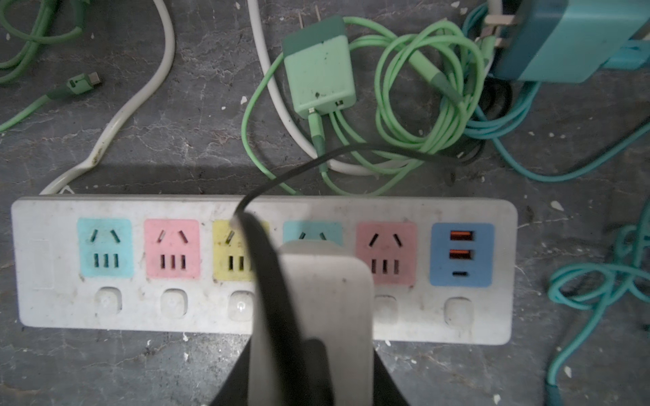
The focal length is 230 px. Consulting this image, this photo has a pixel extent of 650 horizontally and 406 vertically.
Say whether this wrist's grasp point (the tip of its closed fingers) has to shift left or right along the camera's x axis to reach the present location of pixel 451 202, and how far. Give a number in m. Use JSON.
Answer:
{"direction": "right", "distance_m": 0.079}

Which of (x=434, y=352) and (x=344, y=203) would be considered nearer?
(x=344, y=203)

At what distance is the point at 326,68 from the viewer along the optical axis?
0.140m

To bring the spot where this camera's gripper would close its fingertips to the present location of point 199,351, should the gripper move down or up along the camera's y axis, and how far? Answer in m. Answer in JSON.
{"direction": "down", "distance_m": 0.052}

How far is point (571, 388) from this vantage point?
6.03 inches

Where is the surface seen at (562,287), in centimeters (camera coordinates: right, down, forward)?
(17.1, 5.3, 15.5)

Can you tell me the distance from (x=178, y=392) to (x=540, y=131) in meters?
0.314

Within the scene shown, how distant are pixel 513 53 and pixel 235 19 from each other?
0.187 m

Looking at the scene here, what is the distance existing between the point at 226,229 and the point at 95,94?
160 millimetres

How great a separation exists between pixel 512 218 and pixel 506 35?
10.2cm

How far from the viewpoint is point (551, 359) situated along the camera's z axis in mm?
154

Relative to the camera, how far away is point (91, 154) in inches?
6.91

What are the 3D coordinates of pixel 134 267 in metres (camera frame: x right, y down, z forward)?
(-0.107, 0.036, 0.137)

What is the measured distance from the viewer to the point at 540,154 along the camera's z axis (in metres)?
0.159

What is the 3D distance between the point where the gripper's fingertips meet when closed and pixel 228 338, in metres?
0.103

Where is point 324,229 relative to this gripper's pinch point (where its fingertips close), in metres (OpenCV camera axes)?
(0.008, -0.036, 0.036)

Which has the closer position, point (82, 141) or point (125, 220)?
point (125, 220)

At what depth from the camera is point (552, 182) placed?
158 millimetres

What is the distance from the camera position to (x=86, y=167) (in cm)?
17.6

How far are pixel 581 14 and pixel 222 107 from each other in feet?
0.672

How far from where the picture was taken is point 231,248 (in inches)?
5.24

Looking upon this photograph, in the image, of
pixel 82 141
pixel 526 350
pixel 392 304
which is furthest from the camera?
pixel 82 141

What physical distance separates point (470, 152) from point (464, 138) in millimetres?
10

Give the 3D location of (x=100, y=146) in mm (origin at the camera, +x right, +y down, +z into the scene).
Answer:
(-162, -41, 175)

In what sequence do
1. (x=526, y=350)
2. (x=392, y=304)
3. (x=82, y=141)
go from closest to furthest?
(x=392, y=304)
(x=526, y=350)
(x=82, y=141)

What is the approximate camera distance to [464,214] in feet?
0.411
